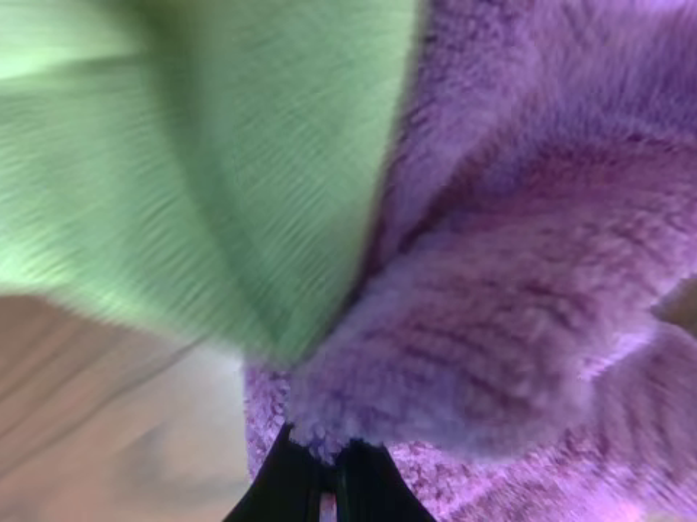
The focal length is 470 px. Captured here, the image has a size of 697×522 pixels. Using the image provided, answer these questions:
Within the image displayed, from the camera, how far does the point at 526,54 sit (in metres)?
0.106

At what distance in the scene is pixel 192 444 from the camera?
0.531ft

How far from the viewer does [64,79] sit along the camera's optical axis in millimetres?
101

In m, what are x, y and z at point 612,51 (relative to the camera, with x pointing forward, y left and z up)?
(0.108, -0.059, 0.047)

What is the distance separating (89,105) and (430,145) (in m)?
0.079

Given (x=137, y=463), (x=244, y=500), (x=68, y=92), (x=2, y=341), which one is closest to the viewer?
(x=244, y=500)

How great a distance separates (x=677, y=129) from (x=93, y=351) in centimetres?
17.4

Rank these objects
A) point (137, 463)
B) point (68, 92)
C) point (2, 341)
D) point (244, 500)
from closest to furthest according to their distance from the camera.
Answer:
point (244, 500) < point (68, 92) < point (2, 341) < point (137, 463)

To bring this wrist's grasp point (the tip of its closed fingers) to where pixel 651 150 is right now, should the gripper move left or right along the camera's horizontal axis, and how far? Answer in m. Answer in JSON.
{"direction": "right", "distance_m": 0.079}

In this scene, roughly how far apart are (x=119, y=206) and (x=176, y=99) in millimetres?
29

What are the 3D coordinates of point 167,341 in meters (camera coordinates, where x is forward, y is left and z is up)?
(0.144, 0.056, -0.025)

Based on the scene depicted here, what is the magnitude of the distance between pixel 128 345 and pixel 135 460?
2.02 inches

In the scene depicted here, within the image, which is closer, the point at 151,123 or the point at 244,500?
the point at 244,500

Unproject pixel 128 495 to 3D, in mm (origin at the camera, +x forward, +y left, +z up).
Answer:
(174, 84, -90)

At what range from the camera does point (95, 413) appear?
0.157 m

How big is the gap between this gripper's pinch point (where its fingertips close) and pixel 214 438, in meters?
0.082

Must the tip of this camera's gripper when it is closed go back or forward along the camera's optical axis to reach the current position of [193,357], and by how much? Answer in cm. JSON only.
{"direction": "forward", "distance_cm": 5.1}

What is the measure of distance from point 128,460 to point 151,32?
144mm

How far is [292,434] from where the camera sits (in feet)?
0.247

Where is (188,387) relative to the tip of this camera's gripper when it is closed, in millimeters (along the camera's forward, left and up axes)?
(56, 47, -7)

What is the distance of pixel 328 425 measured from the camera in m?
0.078

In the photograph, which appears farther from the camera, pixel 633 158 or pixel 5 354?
pixel 5 354

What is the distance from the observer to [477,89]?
10.7 cm

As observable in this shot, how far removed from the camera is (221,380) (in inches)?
5.90

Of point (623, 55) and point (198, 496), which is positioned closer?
point (623, 55)

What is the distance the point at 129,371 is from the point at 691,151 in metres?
0.168

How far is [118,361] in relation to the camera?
14.7cm
